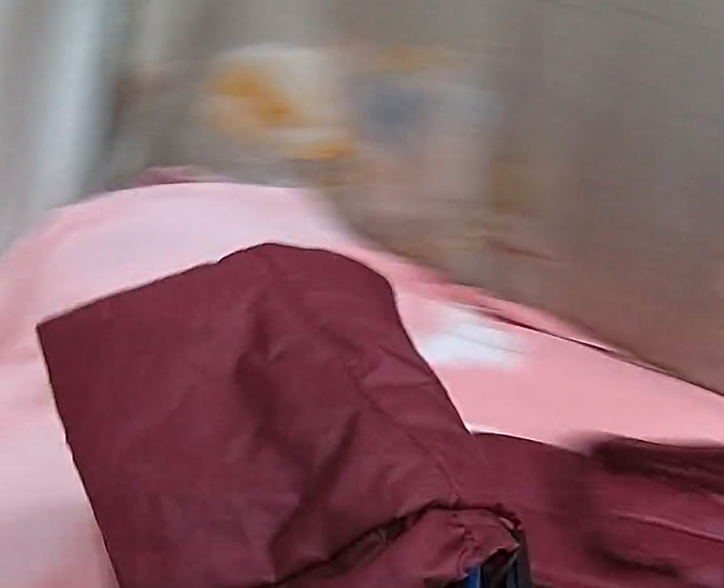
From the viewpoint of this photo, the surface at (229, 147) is 0.592 metres away.
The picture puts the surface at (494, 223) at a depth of 0.552 metres.
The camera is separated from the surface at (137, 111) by 0.521 metres.
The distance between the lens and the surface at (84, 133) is 0.520 metres.
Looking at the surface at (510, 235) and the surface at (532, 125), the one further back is the surface at (510, 235).
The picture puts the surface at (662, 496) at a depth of 0.378 metres.
